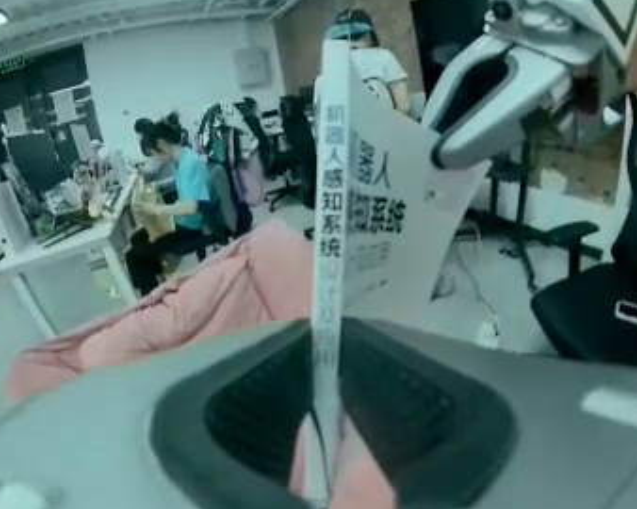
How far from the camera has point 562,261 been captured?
1.64 metres

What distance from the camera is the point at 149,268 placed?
5.263ft

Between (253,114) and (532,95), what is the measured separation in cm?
283.7

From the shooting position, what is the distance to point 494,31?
0.499ft

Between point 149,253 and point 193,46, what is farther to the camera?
point 193,46

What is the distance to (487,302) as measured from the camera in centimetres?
161.3

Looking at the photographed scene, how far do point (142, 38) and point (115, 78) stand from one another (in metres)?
0.69

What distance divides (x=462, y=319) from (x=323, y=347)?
1.72 meters

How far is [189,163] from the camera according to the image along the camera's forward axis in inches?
55.92

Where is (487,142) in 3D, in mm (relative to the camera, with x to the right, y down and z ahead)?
(103, -63, 148)

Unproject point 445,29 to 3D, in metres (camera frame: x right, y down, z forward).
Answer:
(0.832, -1.368, 1.337)

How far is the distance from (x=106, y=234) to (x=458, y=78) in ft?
4.53

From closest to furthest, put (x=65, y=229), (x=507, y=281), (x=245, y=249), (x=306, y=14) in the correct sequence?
(x=245, y=249)
(x=65, y=229)
(x=507, y=281)
(x=306, y=14)

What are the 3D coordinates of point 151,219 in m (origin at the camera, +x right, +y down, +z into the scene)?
(-0.928, -0.160, 1.446)

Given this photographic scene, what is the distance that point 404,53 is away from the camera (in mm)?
2089

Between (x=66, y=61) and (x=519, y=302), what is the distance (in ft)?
18.29

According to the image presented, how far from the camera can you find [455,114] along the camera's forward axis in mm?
187

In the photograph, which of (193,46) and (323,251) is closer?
(323,251)

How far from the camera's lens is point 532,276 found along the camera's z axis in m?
1.61

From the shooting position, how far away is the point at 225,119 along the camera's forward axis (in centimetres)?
147.9

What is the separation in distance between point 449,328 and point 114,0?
451.8 centimetres

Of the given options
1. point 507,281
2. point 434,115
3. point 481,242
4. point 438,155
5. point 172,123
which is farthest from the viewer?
point 481,242

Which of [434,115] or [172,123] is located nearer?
[434,115]
